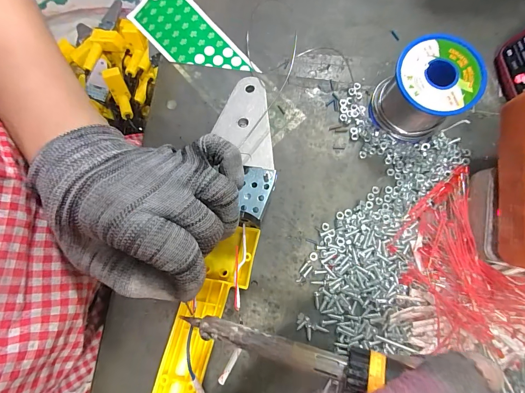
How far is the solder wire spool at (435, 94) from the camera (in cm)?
25.6
